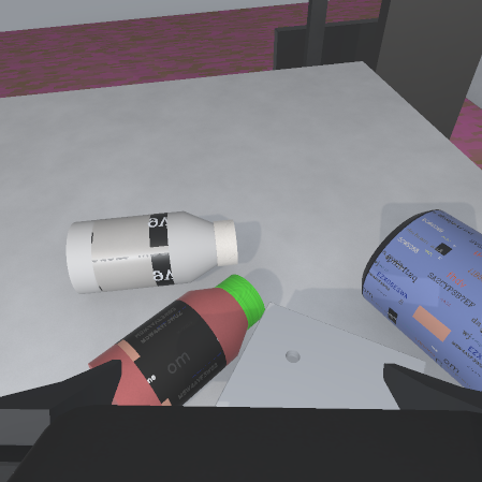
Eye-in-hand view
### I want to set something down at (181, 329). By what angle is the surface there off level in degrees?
10

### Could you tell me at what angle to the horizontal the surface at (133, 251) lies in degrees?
44

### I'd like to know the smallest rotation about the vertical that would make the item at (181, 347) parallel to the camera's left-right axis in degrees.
45

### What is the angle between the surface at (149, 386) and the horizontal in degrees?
41

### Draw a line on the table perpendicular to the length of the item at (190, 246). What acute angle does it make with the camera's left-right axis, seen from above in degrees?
83

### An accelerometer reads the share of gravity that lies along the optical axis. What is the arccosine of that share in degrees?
46

